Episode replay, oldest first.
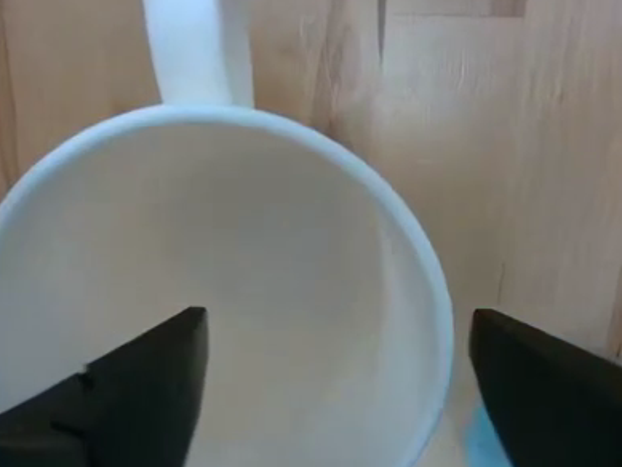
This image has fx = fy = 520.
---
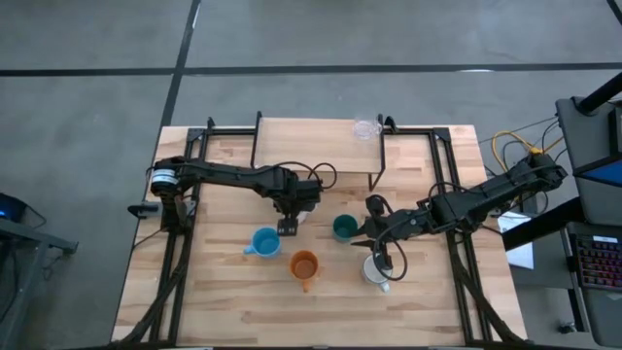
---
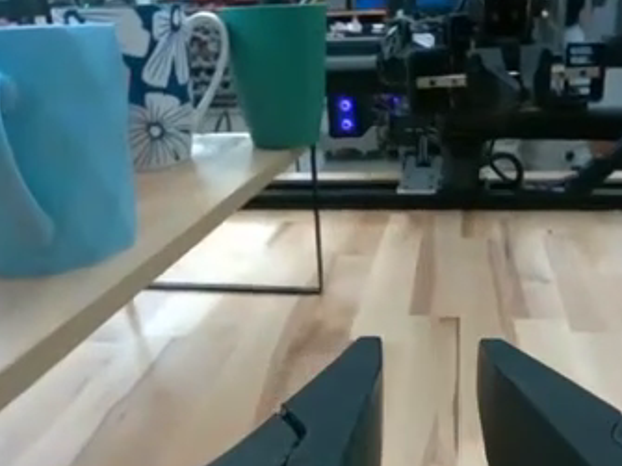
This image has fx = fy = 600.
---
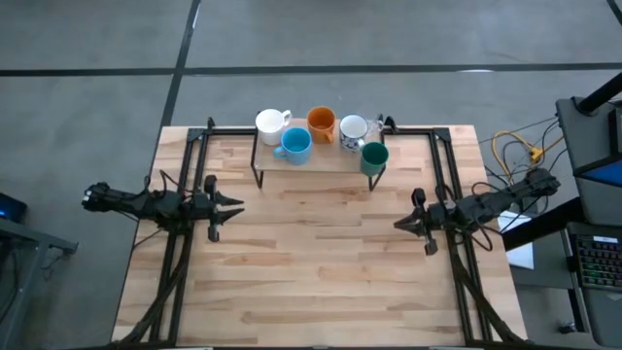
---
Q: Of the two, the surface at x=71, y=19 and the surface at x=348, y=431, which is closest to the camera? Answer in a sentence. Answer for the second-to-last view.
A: Between the surface at x=71, y=19 and the surface at x=348, y=431, the one that comes first in depth is the surface at x=348, y=431.
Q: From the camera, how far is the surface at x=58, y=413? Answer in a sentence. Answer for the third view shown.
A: Seen from the camera, the surface at x=58, y=413 lies at a depth of 41.6 centimetres.
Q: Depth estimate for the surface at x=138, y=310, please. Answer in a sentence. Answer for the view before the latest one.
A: The distance from the camera to the surface at x=138, y=310 is 54.3 centimetres.
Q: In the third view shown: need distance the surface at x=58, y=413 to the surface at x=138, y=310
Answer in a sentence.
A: From the surface at x=58, y=413 to the surface at x=138, y=310 it is 13.8 centimetres.
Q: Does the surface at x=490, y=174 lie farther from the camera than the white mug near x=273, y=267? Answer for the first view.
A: yes
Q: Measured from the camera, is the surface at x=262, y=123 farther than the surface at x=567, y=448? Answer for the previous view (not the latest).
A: yes
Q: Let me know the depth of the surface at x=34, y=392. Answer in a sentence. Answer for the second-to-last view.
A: The z-distance from the camera to the surface at x=34, y=392 is 44.2 centimetres.
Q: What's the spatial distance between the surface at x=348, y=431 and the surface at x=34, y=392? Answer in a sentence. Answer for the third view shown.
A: The straight-line distance between the surface at x=348, y=431 and the surface at x=34, y=392 is 43.2 centimetres.
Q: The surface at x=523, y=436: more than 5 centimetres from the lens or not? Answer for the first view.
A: yes
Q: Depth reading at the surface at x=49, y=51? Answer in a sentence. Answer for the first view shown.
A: The surface at x=49, y=51 has a depth from the camera of 19.0 centimetres.
